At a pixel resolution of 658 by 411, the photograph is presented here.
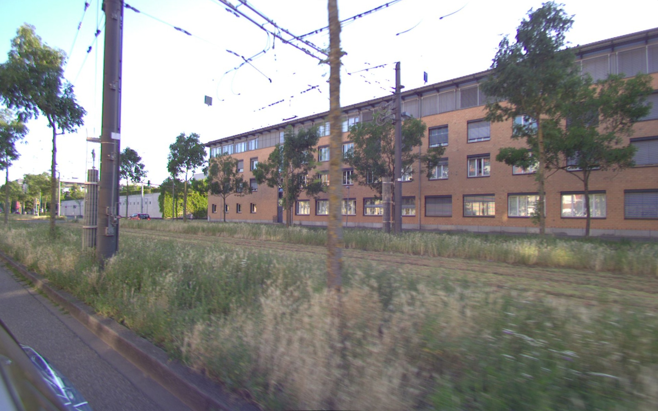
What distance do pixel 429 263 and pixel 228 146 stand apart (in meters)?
52.4

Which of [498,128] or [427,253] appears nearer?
[427,253]

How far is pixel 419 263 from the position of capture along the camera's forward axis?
1028 cm

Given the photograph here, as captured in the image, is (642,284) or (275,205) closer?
(642,284)

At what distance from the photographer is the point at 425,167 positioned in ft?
112

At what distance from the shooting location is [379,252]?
12.9m

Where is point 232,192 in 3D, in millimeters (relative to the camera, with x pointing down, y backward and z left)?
(-1536, -47140, 12561)

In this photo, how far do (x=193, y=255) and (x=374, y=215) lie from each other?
31.1 metres

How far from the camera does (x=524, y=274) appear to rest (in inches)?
328

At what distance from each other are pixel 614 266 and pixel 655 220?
68.1ft

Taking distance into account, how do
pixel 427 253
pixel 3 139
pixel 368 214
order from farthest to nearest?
pixel 368 214 → pixel 3 139 → pixel 427 253

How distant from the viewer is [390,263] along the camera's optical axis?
10242 mm

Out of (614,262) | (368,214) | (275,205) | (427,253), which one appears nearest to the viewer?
(614,262)

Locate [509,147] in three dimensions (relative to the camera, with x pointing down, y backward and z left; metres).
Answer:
(-4.68, -29.11, -15.81)

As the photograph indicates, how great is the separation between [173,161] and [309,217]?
62.6 ft

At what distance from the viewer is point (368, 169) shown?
27.5 meters

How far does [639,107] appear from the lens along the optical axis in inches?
718

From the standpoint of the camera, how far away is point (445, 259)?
36.8 ft

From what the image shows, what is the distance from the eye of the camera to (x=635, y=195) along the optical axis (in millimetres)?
23876

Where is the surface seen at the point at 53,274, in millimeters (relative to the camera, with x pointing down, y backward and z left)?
(1415, -7068, 5592)

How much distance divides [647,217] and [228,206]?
2006 inches

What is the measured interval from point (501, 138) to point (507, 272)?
24.7m

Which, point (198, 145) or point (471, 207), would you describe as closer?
point (198, 145)
